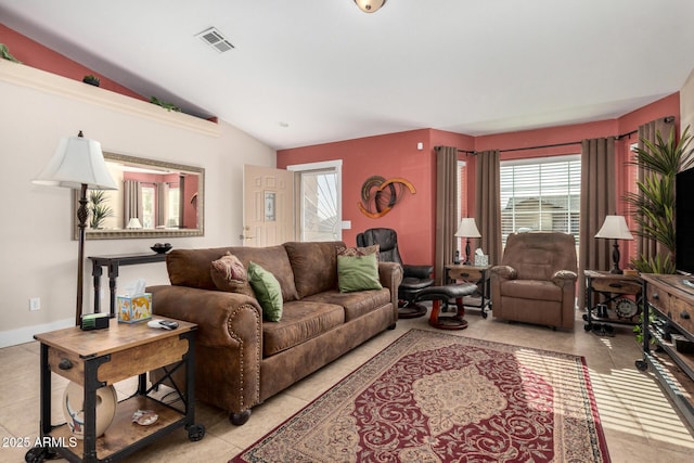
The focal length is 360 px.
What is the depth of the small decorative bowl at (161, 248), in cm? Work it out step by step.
Opposite edges: (150, 248), (172, 248)
Real span across the view ≈ 26.0 cm
Span in the image = 172 − 150 = 22 px
Distance = focal length × real span / span in the image = 360 × 26.0 / 22 = 425.5 cm
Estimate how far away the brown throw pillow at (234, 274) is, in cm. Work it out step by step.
Opposite edges: (229, 251), (229, 292)
Real span across the view ≈ 25.8 cm
Span in the image = 292 − 251 = 41 px
Distance = focal length × real span / span in the image = 360 × 25.8 / 41 = 226.5 cm
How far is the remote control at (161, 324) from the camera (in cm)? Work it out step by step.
Opposite edges: (147, 322), (178, 326)
Real span across the view ≈ 15.4 cm
Span in the image = √((178 − 147)² + (326 − 322)²) = 31 px
Distance = focal length × real span / span in the image = 360 × 15.4 / 31 = 178.8 cm
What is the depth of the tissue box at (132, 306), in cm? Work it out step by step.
Opposite edges: (117, 308), (152, 308)
Real span across the view ≈ 18.3 cm
Span in the image = 152 − 117 = 35 px
Distance = focal length × real span / span in the image = 360 × 18.3 / 35 = 188.2 cm
